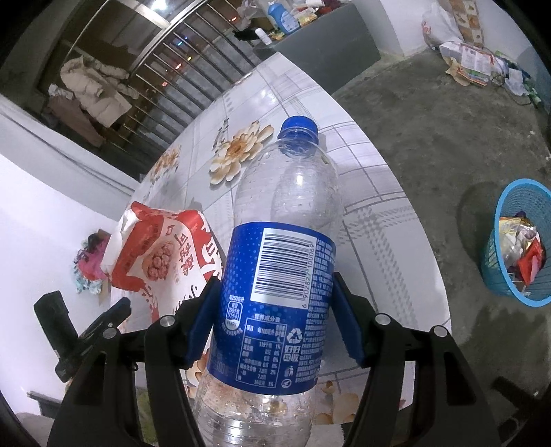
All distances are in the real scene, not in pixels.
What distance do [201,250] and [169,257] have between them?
56 mm

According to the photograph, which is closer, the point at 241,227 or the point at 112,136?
the point at 241,227

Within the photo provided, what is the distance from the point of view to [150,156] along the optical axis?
2258 millimetres

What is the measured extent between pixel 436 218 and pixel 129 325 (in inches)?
30.92

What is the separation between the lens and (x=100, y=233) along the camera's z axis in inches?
46.40

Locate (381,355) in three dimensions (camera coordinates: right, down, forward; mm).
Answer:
(37, 44, 56)

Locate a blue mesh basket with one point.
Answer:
(517, 240)

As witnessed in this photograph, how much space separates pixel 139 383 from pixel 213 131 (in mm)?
471

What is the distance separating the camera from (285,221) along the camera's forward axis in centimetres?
10.0

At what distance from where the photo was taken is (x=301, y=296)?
8.8 cm

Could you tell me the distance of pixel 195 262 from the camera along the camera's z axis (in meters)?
0.22

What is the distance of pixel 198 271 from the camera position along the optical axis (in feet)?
0.68

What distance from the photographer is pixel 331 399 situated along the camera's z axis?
0.315ft

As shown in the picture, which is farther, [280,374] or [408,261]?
[408,261]

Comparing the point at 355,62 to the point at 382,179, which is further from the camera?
the point at 355,62

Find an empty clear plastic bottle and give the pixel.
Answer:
(279,275)

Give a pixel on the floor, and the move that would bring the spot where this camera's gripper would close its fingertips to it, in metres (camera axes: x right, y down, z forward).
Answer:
(425, 97), offset (0.637, -0.583, 0.461)

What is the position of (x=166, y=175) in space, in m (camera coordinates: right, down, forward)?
(-0.249, -0.122, 0.439)

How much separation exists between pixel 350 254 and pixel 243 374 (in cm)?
9.7

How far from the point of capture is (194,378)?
16.4cm
